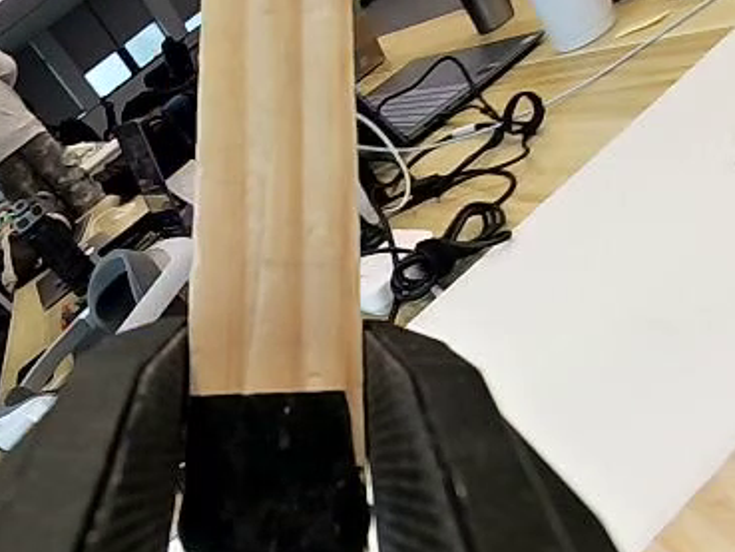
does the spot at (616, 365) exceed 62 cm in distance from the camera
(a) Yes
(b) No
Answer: b
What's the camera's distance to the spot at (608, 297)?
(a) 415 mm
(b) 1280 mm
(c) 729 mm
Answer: a
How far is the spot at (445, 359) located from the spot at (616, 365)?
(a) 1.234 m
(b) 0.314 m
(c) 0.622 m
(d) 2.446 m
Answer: b
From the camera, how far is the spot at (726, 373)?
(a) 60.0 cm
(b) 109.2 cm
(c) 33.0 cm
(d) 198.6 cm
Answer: c
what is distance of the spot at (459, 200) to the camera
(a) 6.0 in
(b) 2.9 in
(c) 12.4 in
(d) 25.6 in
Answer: d
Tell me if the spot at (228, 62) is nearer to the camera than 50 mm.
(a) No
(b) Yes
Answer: a
